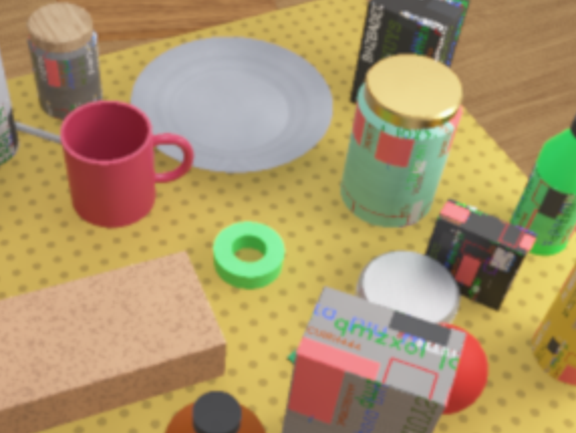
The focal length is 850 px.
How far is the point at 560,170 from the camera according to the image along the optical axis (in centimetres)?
72.3

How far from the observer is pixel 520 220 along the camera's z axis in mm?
783

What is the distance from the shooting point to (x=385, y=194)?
76.1cm

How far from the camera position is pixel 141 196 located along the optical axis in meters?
0.761

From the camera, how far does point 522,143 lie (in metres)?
2.234

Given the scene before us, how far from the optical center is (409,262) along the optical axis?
729mm

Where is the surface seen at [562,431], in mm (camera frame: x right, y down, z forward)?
(217, 171, 672)

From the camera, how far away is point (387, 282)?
0.712m

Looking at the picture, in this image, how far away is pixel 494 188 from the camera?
84.7cm

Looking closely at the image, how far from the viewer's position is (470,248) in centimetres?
71.1
